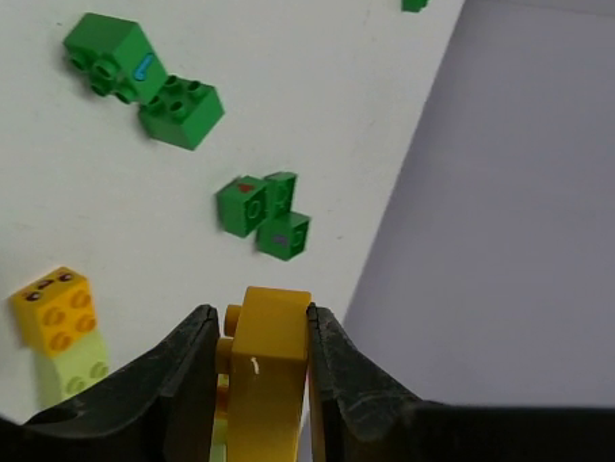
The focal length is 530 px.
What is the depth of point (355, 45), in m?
0.48
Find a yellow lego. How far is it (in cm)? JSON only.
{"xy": [53, 308], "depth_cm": 25.5}
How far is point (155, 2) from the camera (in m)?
0.27
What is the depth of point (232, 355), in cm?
13.2
